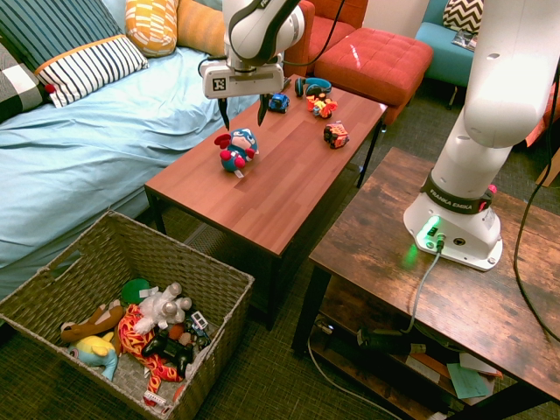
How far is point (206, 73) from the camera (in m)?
0.79
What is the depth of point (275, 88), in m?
0.87
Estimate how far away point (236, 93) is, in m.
0.84
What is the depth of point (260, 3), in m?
0.59
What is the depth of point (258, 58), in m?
0.65
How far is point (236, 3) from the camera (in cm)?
68.9
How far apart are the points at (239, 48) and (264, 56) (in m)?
0.05
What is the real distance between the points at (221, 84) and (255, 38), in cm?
21.7
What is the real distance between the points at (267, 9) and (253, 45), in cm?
6.5
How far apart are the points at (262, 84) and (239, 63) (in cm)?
9.1
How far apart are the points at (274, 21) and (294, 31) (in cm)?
10.4
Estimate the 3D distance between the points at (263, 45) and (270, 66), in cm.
19.2
